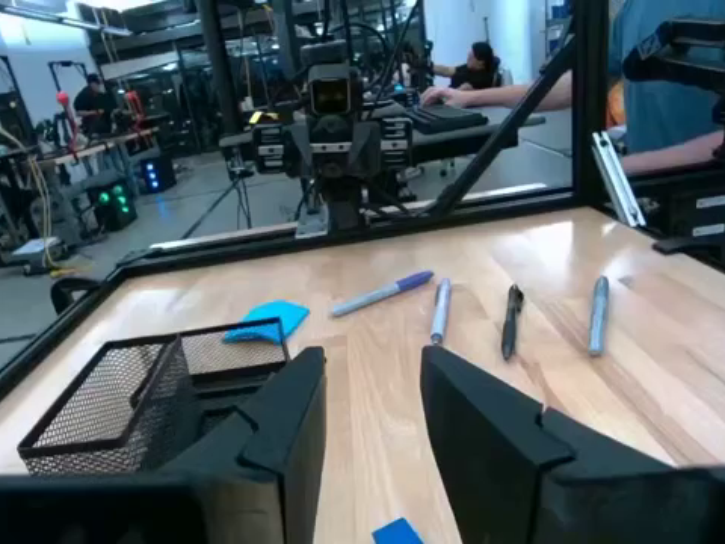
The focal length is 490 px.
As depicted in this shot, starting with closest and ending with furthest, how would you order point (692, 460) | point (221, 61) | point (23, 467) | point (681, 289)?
point (692, 460) → point (23, 467) → point (681, 289) → point (221, 61)

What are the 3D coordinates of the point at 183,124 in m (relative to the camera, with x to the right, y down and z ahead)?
(-1.946, -1.598, 5.161)

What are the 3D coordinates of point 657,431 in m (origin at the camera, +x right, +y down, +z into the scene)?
(0.181, 0.098, 0.311)

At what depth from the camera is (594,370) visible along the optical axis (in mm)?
376

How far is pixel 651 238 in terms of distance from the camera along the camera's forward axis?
1.933 ft

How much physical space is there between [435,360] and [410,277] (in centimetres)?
46.4

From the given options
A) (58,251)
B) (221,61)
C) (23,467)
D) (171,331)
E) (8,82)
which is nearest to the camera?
(23,467)

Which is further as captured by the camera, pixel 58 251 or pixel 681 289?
pixel 58 251

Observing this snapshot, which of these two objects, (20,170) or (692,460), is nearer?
(692,460)

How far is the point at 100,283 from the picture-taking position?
26.25 inches

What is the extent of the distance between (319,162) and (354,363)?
9.87 inches

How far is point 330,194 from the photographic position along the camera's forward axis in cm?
72.9

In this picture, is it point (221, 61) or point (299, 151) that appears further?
point (221, 61)

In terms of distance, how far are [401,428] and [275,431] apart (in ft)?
0.97

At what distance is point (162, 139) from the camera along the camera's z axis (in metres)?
5.10

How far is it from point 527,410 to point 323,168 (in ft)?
1.70

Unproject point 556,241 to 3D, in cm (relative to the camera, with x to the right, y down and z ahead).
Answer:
(23.9, -3.8, 62.3)

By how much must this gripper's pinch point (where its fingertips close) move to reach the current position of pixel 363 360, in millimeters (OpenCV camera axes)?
(-2, 58, 325)

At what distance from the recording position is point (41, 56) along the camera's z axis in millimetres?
4766

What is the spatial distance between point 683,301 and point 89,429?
1.571 feet

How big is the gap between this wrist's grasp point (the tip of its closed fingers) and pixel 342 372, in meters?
0.32

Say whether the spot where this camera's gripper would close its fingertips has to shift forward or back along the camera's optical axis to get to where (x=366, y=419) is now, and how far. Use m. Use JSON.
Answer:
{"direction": "forward", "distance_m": 0.250}

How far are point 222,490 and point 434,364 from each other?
0.207 feet

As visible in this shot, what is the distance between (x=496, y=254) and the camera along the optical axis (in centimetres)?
61.1

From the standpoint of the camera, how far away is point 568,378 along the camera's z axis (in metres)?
0.37

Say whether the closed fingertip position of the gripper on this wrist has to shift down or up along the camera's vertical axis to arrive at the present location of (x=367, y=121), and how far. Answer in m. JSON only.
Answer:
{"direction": "up", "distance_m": 0.190}

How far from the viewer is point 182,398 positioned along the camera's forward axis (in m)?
0.34
